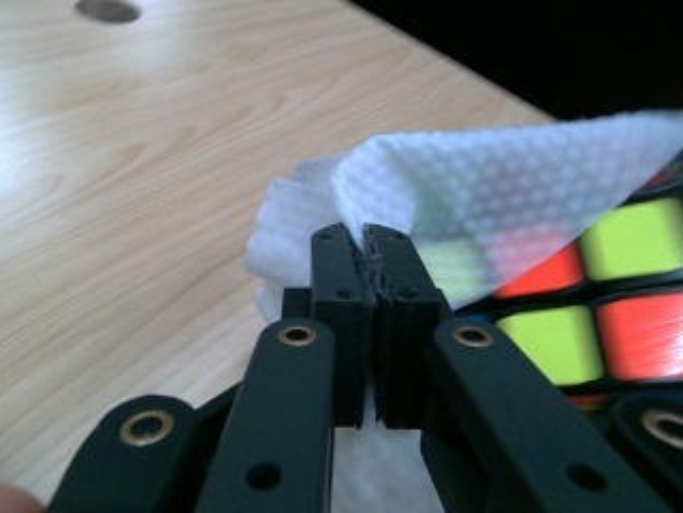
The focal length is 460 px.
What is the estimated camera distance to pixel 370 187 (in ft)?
0.414

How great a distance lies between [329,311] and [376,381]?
16 millimetres

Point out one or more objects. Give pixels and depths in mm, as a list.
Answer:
- wipe (498,193): 124 mm

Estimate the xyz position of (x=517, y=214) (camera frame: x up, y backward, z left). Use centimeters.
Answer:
(1.1, -12.6, -4.7)

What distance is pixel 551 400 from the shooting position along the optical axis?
60 millimetres

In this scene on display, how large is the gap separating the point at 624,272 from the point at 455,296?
3.8 centimetres

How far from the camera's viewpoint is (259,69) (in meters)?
0.358

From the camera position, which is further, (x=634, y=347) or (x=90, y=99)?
(x=90, y=99)

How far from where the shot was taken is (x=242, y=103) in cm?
31.9

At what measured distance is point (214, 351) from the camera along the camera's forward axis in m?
0.189

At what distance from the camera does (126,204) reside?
0.751ft

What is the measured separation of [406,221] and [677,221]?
64 mm

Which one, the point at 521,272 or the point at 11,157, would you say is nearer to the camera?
the point at 521,272

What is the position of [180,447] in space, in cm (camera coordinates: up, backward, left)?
(-2.3, -5.4, 1.9)

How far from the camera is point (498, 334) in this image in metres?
0.074

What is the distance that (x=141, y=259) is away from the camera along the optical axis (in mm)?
209

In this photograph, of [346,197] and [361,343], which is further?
[346,197]

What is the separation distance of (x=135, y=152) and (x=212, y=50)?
0.148 metres
